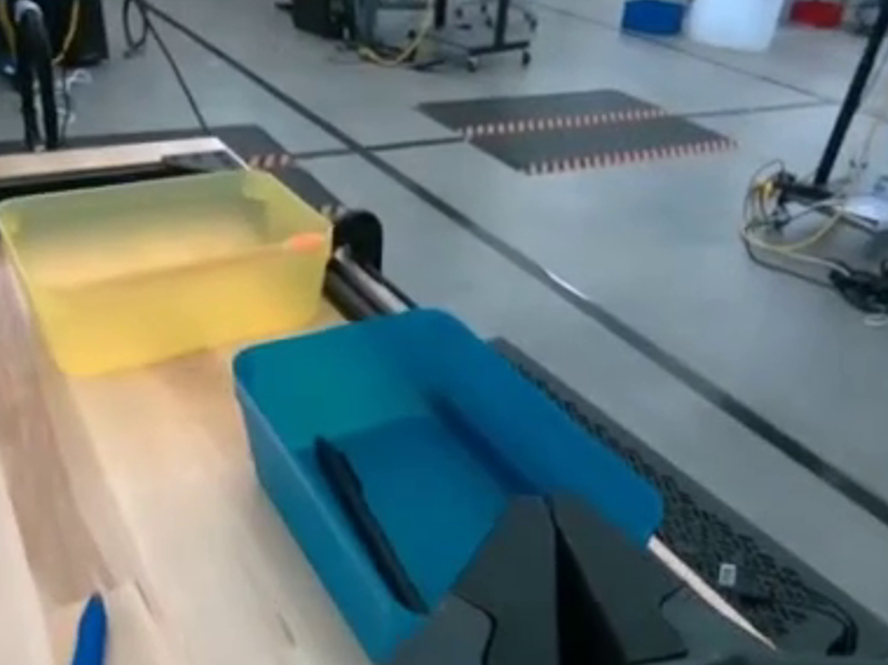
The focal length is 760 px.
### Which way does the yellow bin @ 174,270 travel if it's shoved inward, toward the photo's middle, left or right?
Right.

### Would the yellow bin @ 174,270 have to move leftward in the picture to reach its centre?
No.

